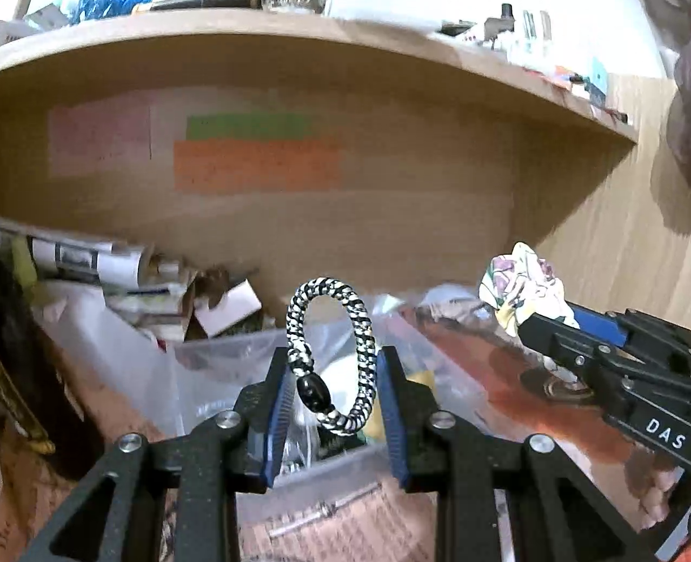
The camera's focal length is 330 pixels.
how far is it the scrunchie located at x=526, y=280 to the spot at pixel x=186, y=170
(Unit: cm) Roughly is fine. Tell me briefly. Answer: About 36 cm, straight-line.
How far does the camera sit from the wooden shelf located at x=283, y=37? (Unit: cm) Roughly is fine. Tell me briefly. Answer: About 15 cm from the camera.
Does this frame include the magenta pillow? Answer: No.
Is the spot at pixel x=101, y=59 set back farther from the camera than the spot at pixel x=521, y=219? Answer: No.
